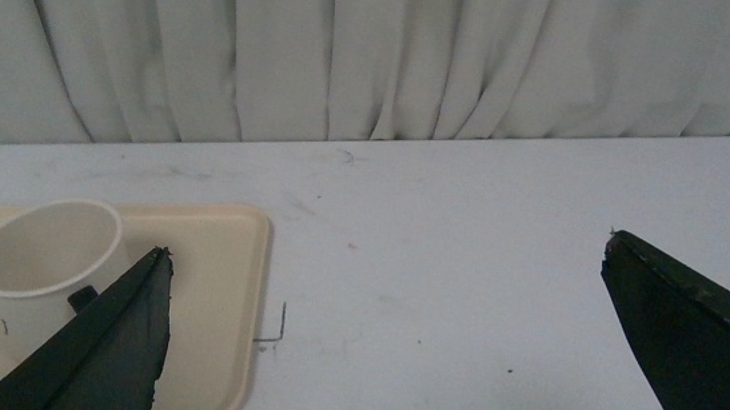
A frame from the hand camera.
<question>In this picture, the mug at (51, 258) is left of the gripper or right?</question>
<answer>left</answer>
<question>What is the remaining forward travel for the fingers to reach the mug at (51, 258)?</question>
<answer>22.7 centimeters</answer>
